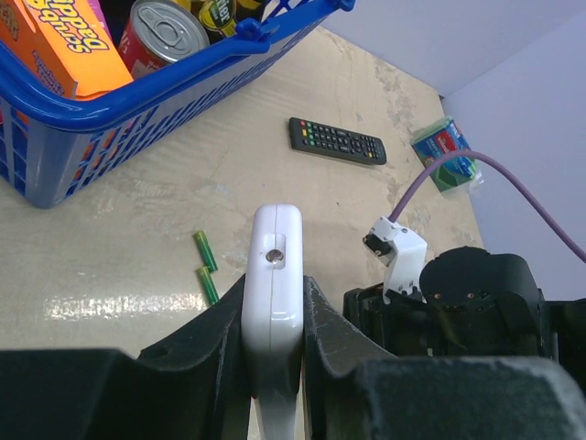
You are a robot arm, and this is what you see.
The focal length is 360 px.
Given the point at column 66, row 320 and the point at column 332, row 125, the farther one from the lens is the point at column 332, row 125.
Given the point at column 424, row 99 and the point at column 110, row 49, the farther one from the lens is the point at column 424, row 99.
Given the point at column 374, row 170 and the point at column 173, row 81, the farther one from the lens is the point at column 374, row 170.
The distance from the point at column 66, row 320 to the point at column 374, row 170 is 18.9 inches.
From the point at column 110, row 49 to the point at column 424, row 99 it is 29.3 inches.
